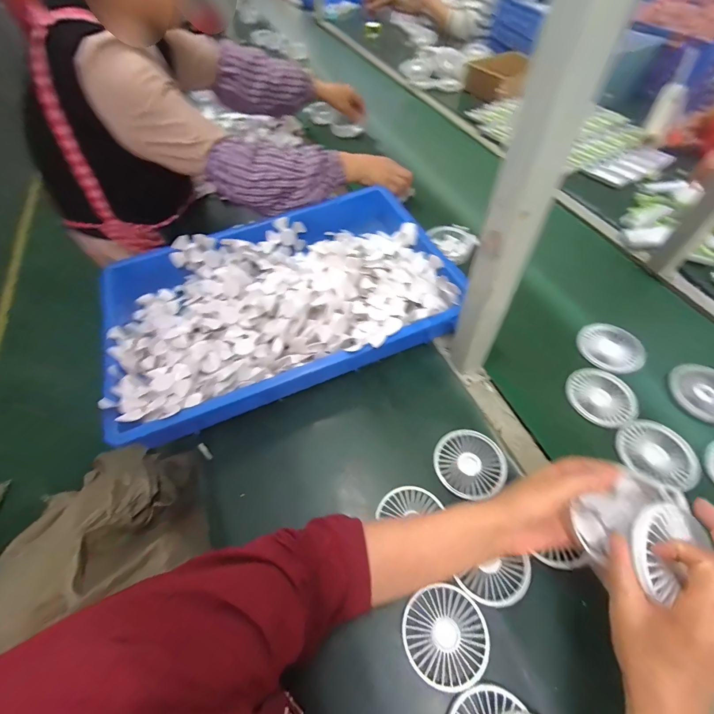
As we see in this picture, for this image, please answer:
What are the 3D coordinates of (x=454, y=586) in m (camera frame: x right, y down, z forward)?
(0.110, 0.258, 0.396)

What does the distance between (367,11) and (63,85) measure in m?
1.819

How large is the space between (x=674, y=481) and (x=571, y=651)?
247 mm

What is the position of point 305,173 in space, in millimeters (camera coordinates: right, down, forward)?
(-99, -355, 681)

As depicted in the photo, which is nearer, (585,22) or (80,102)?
(585,22)

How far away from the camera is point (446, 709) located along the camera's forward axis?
0.341 metres

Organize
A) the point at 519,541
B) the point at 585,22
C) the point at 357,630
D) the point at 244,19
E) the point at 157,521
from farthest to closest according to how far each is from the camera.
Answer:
1. the point at 244,19
2. the point at 157,521
3. the point at 357,630
4. the point at 519,541
5. the point at 585,22

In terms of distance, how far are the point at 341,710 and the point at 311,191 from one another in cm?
78.2

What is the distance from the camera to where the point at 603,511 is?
1.121 feet

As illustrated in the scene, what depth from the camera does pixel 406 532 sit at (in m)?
0.351

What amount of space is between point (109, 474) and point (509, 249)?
1195mm

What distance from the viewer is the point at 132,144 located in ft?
1.936

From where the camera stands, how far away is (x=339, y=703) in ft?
1.157

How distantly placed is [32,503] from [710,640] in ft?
5.994

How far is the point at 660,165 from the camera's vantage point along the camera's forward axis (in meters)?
0.871

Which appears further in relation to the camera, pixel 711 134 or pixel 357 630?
pixel 711 134

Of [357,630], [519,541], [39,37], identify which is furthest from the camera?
[39,37]

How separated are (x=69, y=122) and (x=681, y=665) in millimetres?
1036

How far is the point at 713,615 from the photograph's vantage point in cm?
23.9

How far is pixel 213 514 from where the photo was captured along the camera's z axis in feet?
1.590

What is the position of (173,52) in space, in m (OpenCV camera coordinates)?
(-0.405, -0.670, 0.775)

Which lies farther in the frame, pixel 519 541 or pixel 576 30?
pixel 519 541

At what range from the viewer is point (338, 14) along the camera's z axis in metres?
1.752
